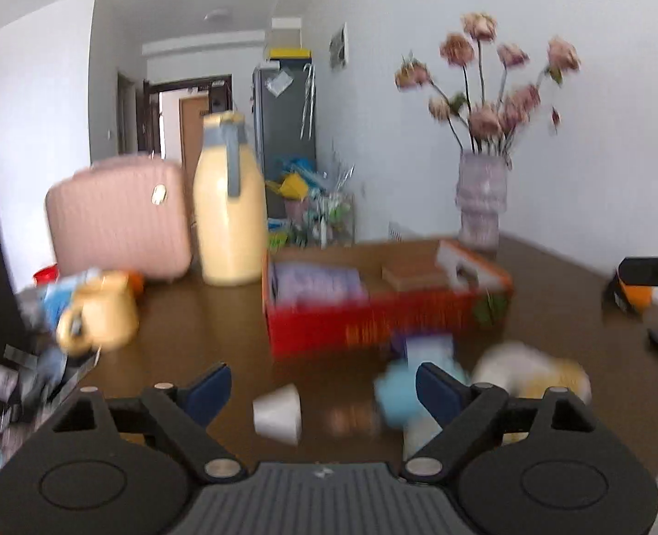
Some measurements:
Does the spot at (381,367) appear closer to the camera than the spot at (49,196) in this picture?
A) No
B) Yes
B)
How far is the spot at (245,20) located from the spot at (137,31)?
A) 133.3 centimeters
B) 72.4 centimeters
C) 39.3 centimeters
A)
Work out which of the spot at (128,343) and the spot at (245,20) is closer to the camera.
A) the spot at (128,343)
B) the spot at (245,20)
A)
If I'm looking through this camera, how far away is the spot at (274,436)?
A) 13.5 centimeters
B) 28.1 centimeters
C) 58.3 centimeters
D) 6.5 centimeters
B)
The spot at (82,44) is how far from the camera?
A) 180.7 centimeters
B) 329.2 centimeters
A)
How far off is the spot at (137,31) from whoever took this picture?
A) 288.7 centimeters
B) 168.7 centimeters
A)
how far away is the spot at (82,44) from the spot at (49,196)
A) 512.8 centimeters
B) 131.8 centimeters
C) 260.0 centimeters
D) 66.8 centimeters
C)
